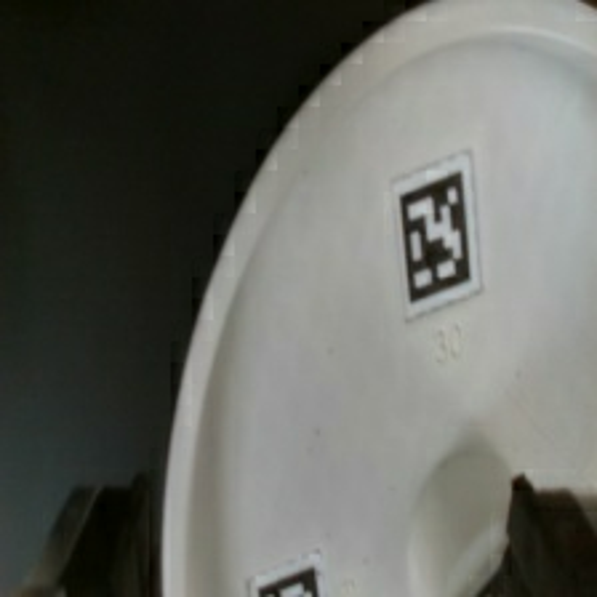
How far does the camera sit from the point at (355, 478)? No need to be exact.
14 cm

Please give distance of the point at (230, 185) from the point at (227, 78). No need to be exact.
2 cm

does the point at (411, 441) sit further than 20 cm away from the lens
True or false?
false

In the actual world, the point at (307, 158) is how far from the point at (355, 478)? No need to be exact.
6 cm

